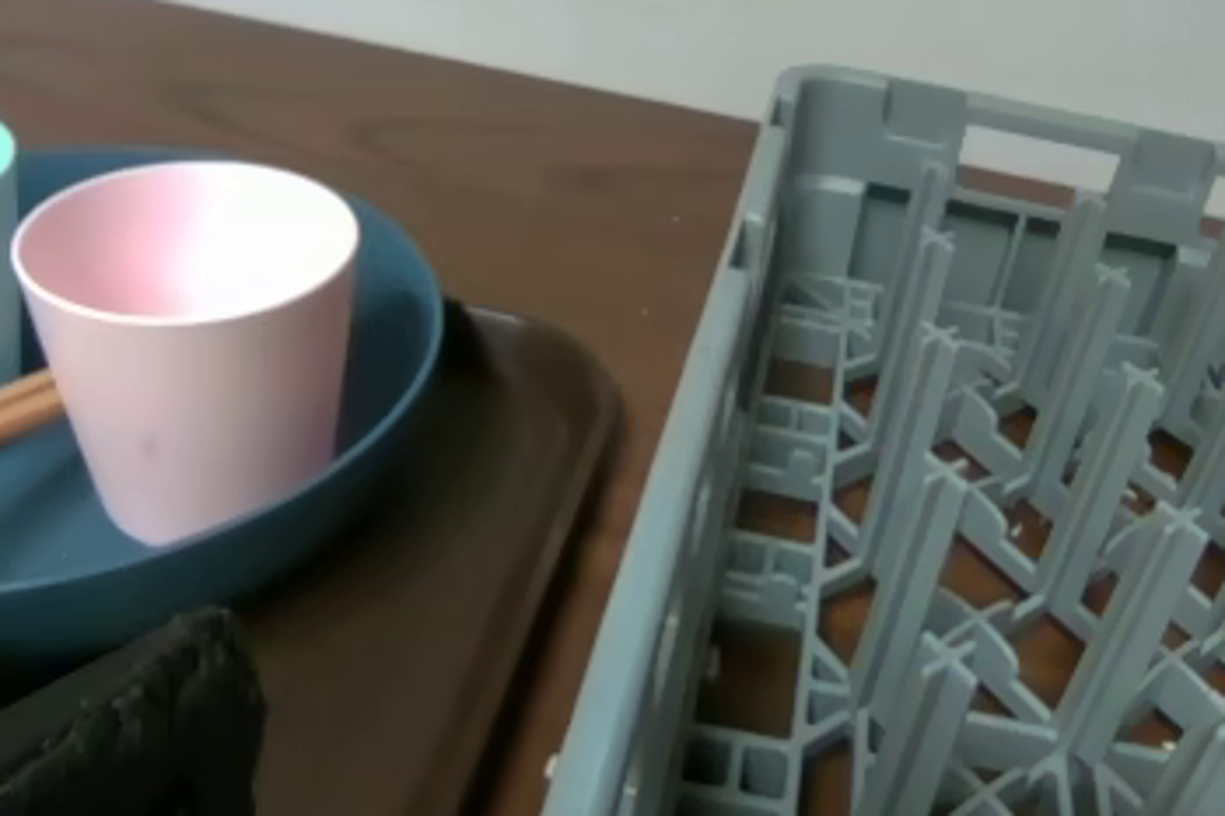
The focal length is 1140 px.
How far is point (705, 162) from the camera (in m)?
0.559
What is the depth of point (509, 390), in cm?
37.9
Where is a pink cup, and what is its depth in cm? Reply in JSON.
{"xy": [183, 257], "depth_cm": 30.3}
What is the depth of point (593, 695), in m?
0.168
